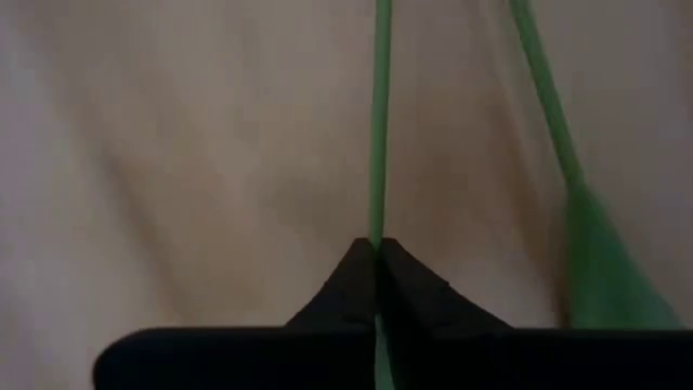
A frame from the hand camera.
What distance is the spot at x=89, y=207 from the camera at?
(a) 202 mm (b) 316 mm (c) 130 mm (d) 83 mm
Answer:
(c)
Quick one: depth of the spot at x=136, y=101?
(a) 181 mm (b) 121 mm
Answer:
(b)
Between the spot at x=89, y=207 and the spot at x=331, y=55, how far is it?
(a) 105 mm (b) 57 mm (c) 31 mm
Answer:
(a)
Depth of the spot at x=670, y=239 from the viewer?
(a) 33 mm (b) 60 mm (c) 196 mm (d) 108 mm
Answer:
(d)
